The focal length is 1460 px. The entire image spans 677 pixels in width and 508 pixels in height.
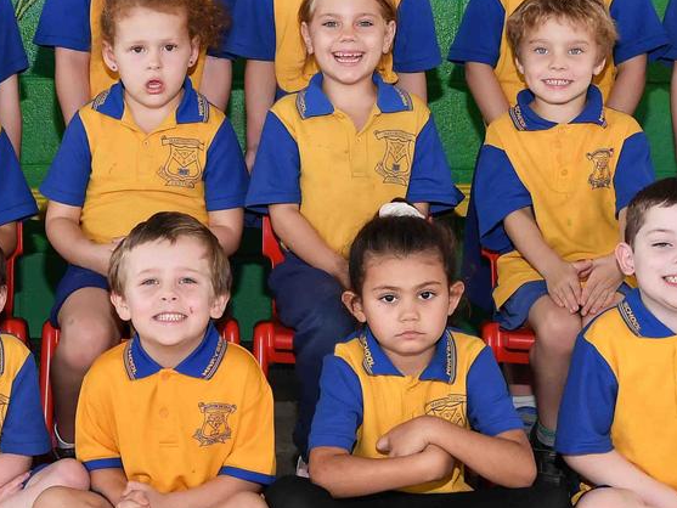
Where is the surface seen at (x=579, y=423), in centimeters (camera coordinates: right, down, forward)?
(49, 35, 303)

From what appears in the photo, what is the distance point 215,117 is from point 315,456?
1009 millimetres

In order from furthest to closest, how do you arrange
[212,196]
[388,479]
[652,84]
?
[652,84] > [212,196] > [388,479]

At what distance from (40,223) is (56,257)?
20 centimetres

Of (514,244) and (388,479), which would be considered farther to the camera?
(514,244)

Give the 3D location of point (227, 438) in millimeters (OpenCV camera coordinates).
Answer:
(-233, 387, 3067)

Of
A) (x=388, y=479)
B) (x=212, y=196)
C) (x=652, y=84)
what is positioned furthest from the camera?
(x=652, y=84)

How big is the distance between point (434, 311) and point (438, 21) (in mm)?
1948

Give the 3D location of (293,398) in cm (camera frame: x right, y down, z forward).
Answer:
(-15, 47, 481)

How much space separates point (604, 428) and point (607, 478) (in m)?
0.10

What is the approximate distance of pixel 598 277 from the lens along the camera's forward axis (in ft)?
11.3

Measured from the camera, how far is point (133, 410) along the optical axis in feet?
9.95

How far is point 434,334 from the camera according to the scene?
121 inches

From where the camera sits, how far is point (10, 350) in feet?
10.4

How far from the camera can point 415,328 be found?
3.05 m

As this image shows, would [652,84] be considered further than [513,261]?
Yes

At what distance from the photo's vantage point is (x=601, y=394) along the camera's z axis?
3.04 metres

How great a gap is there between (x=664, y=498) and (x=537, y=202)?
0.89 metres

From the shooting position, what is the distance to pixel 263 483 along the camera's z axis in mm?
3044

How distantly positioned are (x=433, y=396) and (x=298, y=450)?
0.48 m

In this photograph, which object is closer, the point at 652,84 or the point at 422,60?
the point at 422,60

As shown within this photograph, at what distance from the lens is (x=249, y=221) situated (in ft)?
12.3

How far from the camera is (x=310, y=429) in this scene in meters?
3.11
